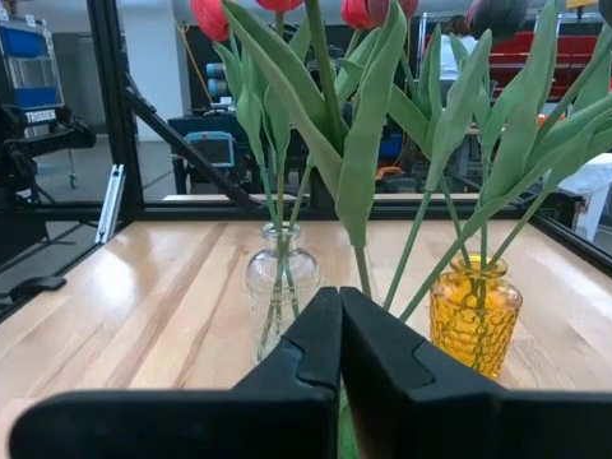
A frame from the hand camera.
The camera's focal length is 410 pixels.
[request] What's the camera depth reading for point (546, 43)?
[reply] 0.20 m.
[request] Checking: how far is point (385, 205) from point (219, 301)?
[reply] 0.41 m.
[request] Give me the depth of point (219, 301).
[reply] 0.47 m.
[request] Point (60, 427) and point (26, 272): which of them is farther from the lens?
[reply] Point (26, 272).
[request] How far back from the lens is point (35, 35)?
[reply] 3.68 m.
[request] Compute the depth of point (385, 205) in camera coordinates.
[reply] 0.78 m.
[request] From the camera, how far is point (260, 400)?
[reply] 0.03 m.
